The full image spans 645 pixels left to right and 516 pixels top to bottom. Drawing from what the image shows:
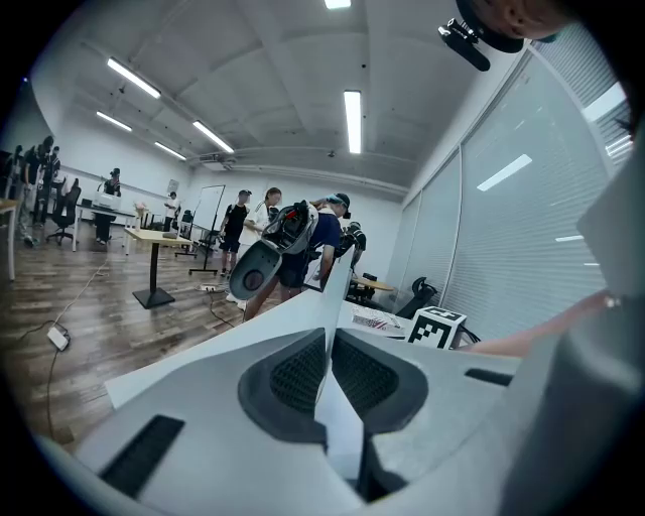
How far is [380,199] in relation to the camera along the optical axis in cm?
335.0

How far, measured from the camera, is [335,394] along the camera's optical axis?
0.779 feet

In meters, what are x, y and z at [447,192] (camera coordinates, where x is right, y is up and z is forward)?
(1.255, 0.637, 1.234)

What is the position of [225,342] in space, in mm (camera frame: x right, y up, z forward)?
(-236, -207, 295)

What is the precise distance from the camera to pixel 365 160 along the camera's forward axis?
3.161 meters

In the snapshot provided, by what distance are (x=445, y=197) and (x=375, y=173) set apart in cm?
232.6

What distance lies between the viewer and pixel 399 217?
3203 mm

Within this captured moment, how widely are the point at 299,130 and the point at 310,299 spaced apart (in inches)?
148.72

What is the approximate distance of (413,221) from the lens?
7.248ft

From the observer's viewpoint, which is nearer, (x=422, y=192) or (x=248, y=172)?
(x=422, y=192)

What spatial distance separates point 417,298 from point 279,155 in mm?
4569

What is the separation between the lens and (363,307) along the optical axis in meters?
0.778

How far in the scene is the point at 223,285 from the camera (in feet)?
7.292

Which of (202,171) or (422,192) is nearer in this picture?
(422,192)

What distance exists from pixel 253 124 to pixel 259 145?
782mm

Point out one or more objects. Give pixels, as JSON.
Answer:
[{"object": "thin cover", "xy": [338, 293]}]

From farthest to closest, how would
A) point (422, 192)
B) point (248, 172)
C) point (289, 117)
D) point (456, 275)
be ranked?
point (248, 172)
point (289, 117)
point (422, 192)
point (456, 275)

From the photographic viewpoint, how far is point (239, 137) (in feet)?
10.492
